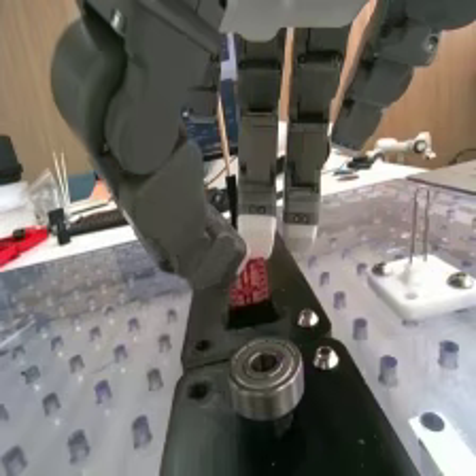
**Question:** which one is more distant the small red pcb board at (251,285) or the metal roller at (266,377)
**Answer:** The small red pcb board sits farther back.

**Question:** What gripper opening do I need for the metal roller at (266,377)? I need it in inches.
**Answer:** I'd put it at 0.9 inches.

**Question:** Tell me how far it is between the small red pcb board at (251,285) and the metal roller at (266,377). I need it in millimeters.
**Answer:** Just about 63 millimeters.

